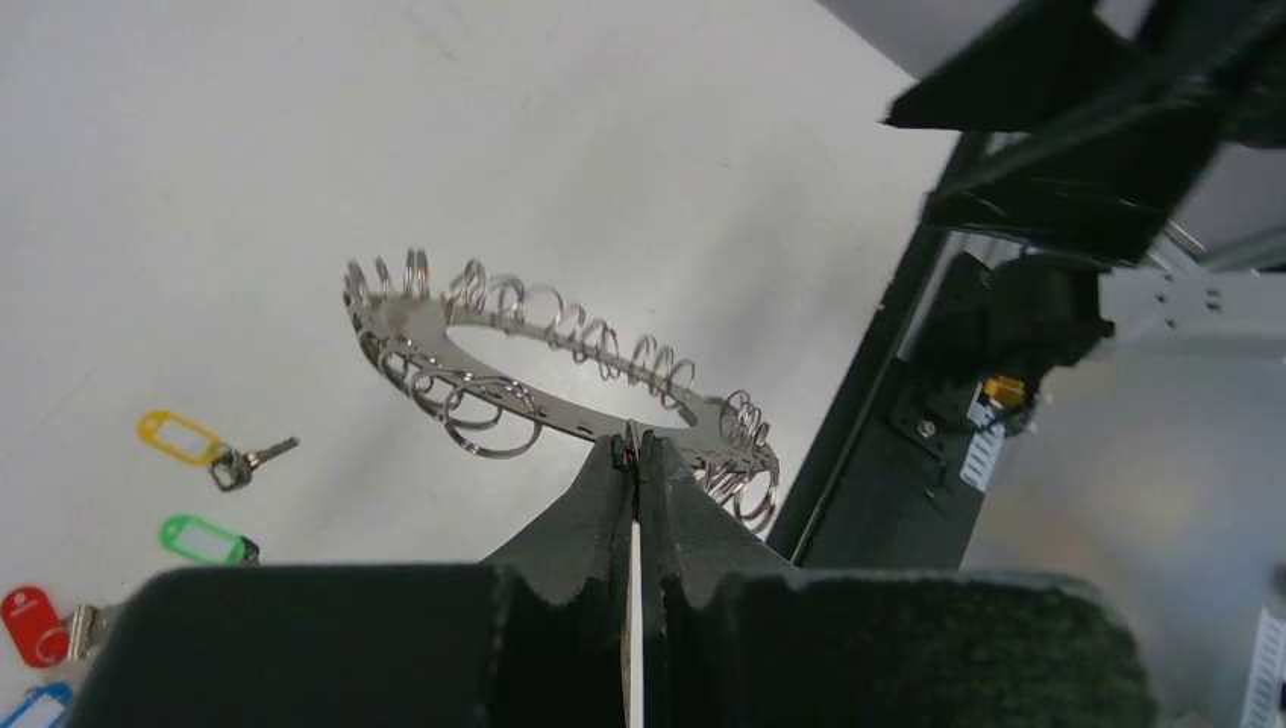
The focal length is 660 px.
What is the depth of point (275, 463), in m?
0.425
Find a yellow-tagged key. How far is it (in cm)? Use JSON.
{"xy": [172, 433], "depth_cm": 41.2}
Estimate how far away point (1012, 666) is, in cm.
3.1
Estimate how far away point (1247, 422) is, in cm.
68.7
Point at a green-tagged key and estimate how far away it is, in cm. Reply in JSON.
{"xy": [194, 539], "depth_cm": 40.3}
